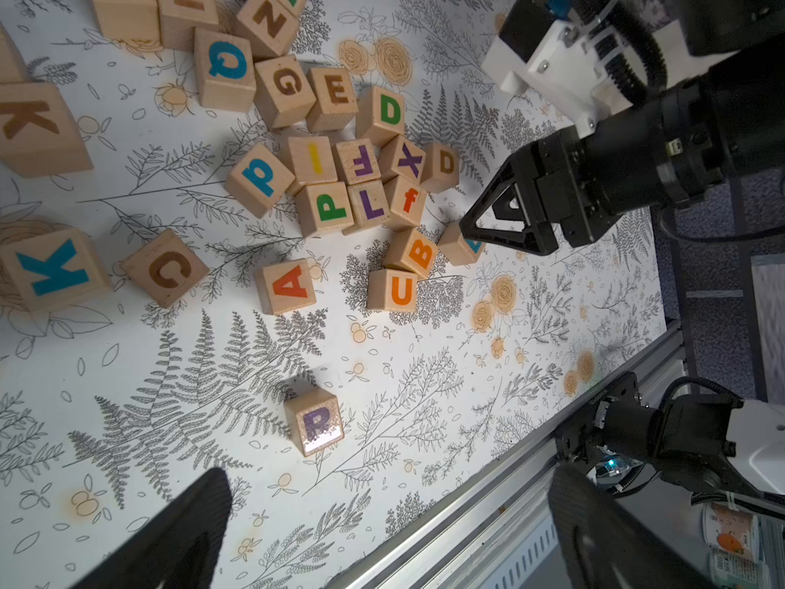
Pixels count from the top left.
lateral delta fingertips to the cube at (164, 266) 11.9 cm to the left.
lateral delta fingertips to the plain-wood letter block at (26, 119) 16.5 cm to the left.
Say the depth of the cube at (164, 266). Around 17.6 cm.
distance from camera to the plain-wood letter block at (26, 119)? Around 15.1 cm.
